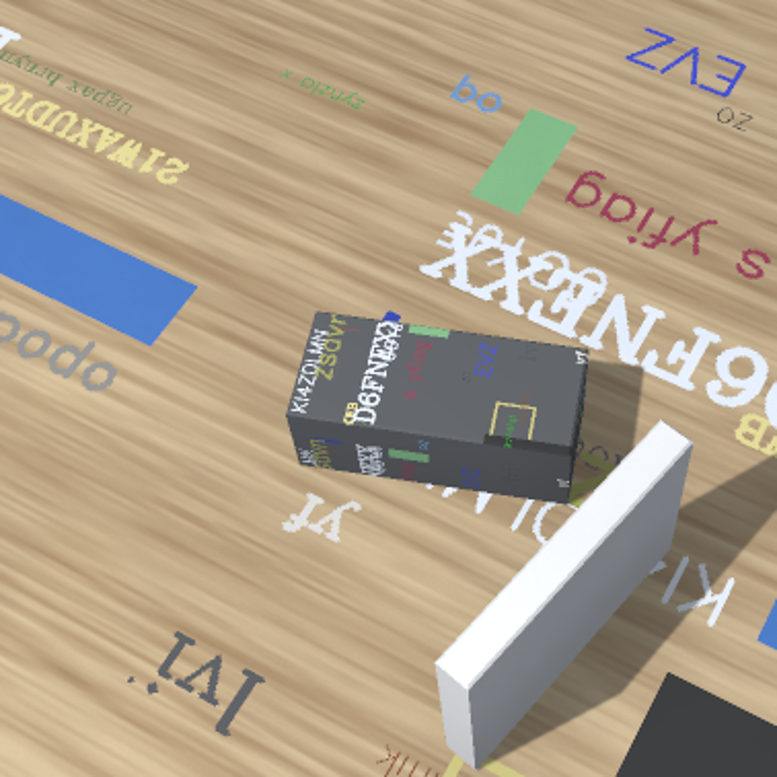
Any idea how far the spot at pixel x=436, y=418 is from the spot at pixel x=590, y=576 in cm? 7.7 cm
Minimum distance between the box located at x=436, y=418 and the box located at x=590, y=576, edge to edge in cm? 2.3 cm
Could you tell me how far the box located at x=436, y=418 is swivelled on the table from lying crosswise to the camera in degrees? 12°
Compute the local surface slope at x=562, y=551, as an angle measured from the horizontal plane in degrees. 0°
